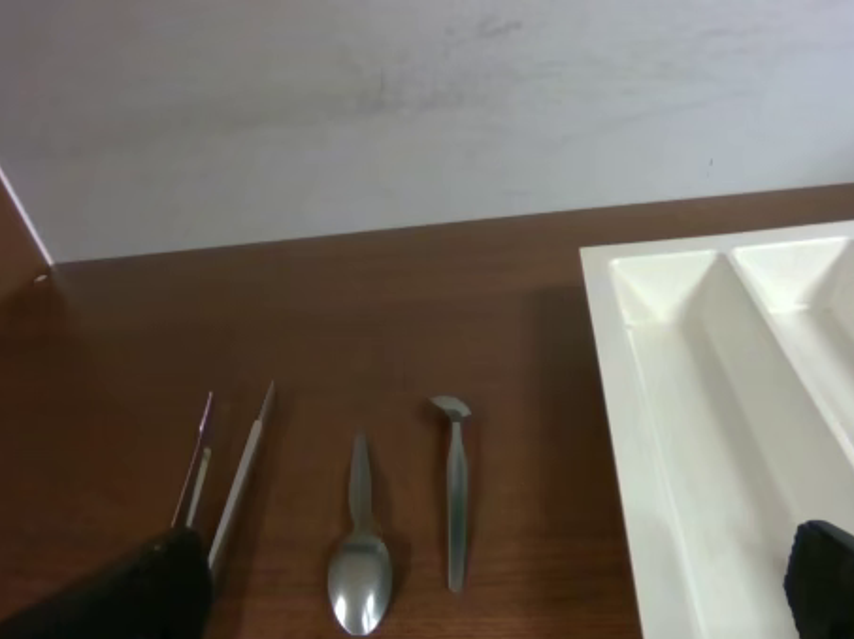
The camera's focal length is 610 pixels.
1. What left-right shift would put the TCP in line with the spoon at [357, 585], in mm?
62 millimetres left
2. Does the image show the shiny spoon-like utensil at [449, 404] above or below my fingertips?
above
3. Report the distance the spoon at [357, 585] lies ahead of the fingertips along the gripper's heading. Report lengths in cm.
12 centimetres
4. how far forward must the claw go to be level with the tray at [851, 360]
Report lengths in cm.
26 centimetres
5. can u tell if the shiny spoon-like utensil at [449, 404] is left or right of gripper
left
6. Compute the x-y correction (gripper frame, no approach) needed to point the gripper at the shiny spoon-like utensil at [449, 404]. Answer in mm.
33 millimetres left and 127 millimetres down
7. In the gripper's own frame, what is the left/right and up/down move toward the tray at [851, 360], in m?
0.21 metres right and 0.10 metres down
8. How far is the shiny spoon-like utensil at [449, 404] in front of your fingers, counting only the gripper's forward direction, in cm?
25 centimetres
